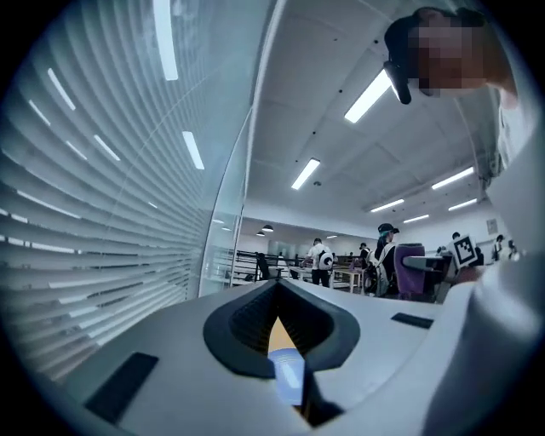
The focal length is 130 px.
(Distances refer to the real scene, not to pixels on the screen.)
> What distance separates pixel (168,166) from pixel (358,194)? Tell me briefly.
Approximately 5.61m.
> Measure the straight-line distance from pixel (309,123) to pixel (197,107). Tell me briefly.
Around 2.68m.
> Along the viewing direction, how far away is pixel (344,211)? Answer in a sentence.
Pixel (344,211) sits about 4.88m away.
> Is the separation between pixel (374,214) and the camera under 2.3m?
no
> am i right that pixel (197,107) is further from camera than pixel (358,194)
no
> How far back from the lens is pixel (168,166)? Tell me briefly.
0.25m.
